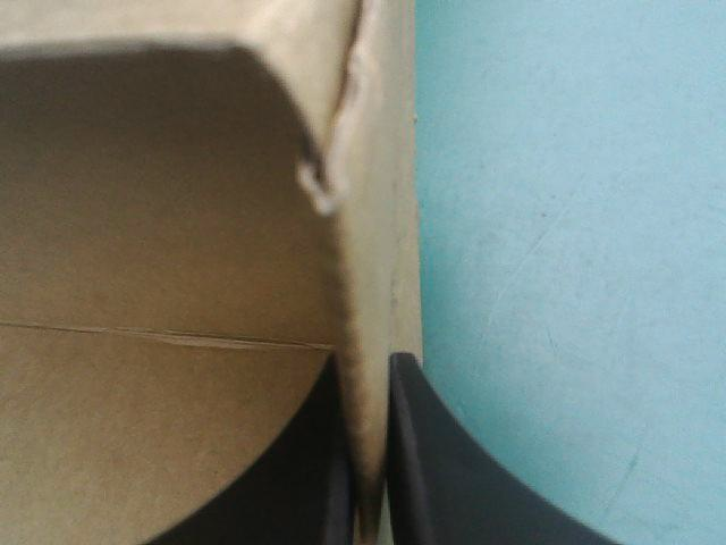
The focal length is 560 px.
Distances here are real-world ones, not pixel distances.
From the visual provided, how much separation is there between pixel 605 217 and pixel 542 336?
0.194ft

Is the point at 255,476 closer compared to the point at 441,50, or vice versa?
the point at 255,476

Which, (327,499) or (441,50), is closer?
(327,499)

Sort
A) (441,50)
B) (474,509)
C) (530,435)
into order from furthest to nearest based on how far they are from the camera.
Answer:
(441,50) → (530,435) → (474,509)

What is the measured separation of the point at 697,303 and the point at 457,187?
10.9cm

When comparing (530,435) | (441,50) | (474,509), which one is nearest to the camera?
(474,509)

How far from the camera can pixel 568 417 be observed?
8.92 inches

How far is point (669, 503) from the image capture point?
0.213 meters

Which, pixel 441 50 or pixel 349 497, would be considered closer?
pixel 349 497

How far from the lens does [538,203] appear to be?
252mm

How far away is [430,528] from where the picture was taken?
0.061 m

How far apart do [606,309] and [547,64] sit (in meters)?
0.119

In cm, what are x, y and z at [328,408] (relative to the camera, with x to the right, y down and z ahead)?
(-0.6, 2.7, 9.4)

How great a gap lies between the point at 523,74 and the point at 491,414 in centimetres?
15.9

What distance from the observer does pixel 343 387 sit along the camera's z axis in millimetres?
90

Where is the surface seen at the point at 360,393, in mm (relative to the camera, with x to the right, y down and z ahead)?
(0, 23, 88)

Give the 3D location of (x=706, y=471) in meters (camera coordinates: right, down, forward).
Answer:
(0.130, 0.085, 0.214)

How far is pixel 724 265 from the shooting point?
0.758 feet

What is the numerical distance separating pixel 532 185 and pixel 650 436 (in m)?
0.113

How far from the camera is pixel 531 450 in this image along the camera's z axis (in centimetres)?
22.6

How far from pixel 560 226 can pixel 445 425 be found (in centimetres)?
17.8

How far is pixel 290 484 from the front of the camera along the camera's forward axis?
7.3cm

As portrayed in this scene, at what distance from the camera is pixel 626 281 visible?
0.236 m
